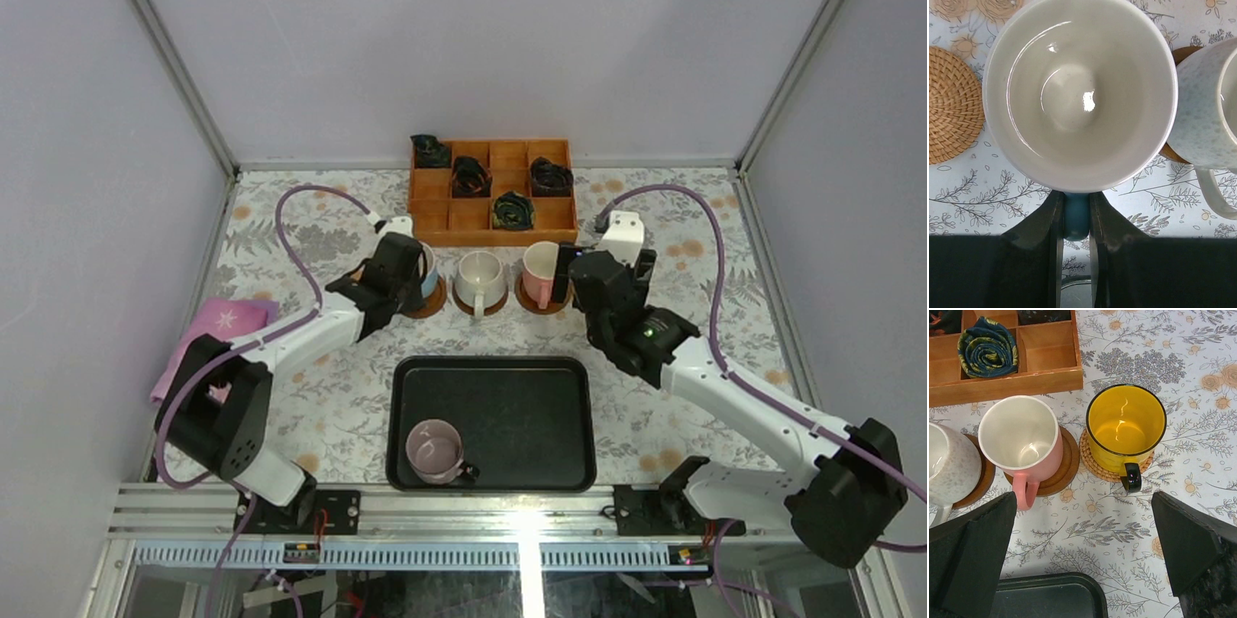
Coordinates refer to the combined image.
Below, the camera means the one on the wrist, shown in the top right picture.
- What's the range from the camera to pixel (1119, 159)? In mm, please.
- 119 mm
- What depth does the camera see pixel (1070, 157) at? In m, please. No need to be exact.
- 0.12 m
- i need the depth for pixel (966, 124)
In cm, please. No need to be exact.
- 21 cm
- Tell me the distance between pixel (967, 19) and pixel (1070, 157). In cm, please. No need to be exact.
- 17 cm
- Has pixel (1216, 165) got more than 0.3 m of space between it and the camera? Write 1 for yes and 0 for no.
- 0
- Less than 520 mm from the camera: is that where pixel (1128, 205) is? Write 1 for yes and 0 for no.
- 1
